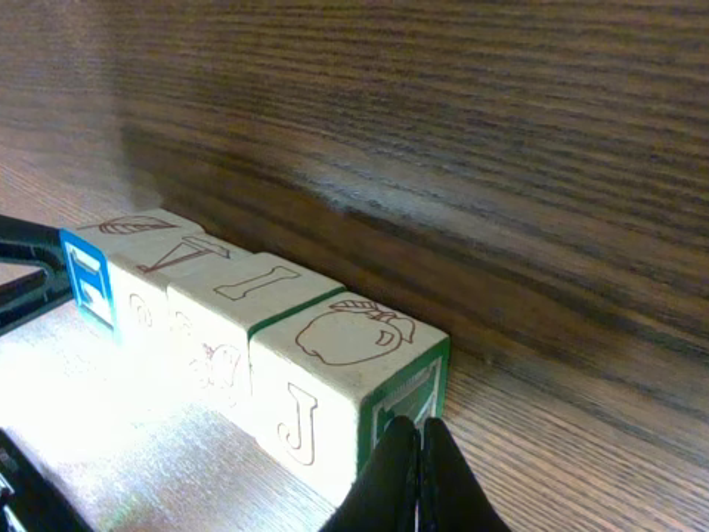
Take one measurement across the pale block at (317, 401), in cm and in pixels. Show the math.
Actual size ≈ 4.1 cm
Edges: (265, 447), (411, 318)
Size in pixels = sqrt((411 - 265)^2 + (447 - 318)^2) = 195 px
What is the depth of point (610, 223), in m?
0.08
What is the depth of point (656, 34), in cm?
6.9
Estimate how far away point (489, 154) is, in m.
0.09
